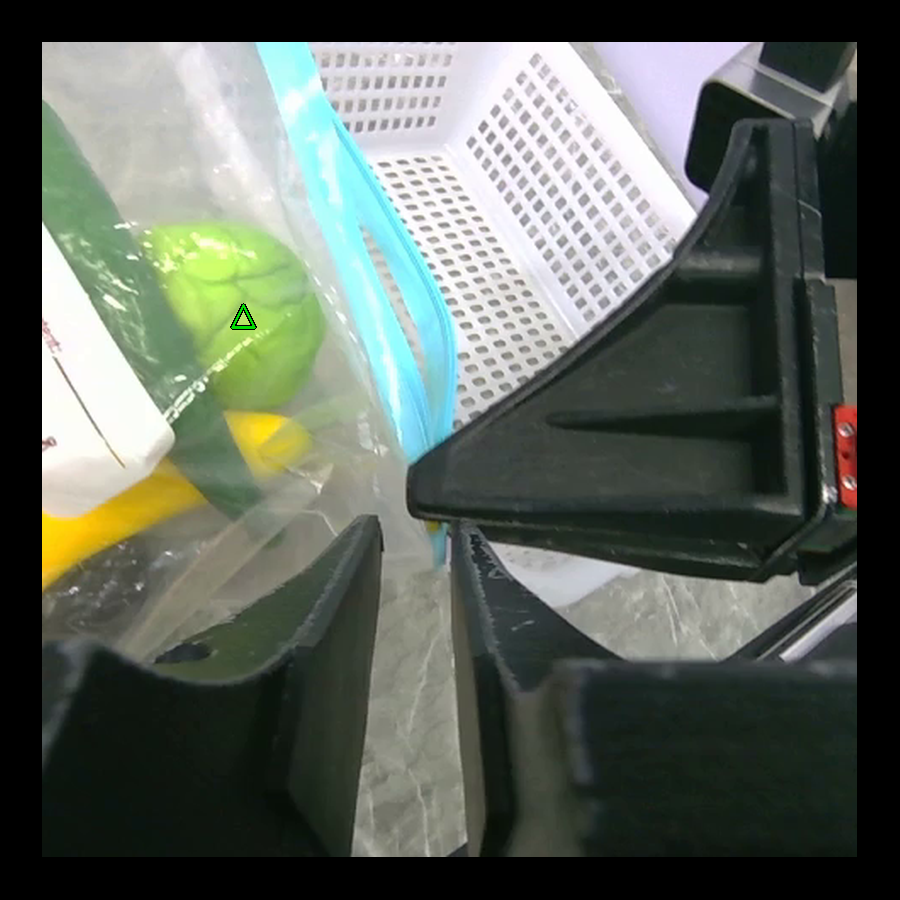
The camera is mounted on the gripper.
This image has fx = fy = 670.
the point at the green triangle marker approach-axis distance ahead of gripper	7.0 cm
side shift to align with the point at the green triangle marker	left by 5.2 cm
